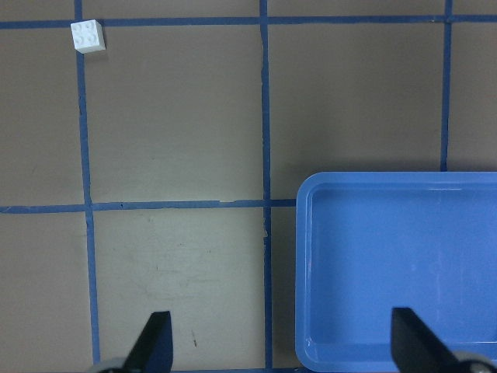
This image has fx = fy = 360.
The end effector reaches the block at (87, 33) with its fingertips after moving 216 mm left, 215 mm up and 308 mm forward.
